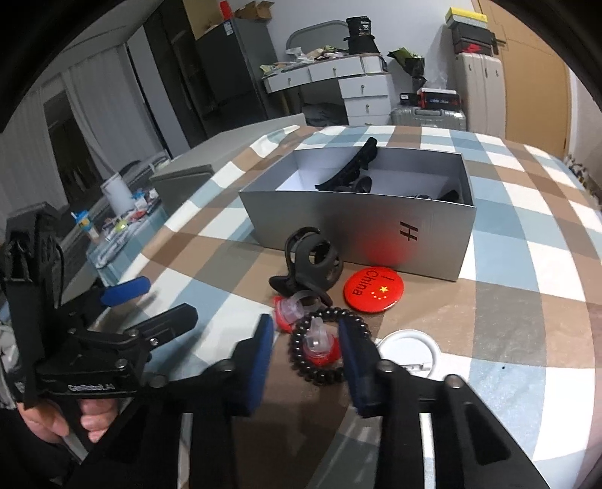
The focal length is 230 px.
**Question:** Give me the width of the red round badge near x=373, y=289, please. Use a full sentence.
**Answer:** The red round badge near x=373, y=289 is approximately 4.2 cm in width.

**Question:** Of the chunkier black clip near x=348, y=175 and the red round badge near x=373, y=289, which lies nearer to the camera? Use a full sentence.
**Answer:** Measured from the camera, the closer of the chunkier black clip near x=348, y=175 and the red round badge near x=373, y=289 is the red round badge.

